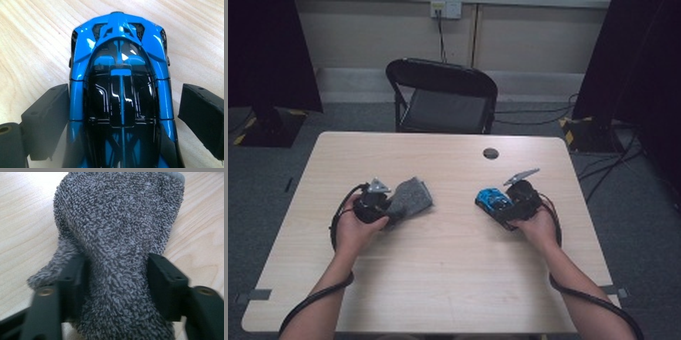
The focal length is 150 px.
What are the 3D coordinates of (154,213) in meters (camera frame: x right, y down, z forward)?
(0.027, -0.028, 0.101)

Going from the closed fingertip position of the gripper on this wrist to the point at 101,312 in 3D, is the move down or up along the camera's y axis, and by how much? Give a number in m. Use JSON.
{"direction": "down", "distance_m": 0.019}

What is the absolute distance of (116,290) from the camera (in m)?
0.072

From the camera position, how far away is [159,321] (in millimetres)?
70

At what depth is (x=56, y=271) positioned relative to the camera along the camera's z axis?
3.31 inches

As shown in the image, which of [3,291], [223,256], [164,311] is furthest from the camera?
[223,256]

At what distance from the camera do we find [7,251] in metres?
0.125

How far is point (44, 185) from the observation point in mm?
166

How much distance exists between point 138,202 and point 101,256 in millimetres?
44

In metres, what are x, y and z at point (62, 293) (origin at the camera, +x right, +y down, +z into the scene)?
(-0.022, 0.017, 0.067)

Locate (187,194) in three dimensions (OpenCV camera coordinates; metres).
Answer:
(0.087, -0.071, 0.181)

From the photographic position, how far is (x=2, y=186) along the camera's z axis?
0.521 feet

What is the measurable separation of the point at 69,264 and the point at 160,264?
0.158ft

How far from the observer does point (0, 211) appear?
143 mm

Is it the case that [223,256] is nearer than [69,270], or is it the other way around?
[69,270]

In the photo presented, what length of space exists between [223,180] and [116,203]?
0.187m

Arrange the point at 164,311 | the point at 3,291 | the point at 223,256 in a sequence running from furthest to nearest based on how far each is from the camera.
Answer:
the point at 223,256, the point at 3,291, the point at 164,311

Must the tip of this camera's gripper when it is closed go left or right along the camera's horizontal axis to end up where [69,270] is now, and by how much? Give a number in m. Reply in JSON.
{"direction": "left", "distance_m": 0.024}

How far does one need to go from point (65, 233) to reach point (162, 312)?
73mm

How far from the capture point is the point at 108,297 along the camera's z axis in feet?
0.232

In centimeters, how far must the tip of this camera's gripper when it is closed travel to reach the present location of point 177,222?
8.9

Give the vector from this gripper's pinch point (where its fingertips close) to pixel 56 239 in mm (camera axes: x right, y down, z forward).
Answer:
(-53, -23, 22)

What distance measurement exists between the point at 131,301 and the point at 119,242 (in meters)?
0.030

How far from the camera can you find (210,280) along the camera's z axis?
0.133m

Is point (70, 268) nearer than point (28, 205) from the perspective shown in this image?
Yes

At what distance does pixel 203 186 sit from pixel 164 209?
124mm
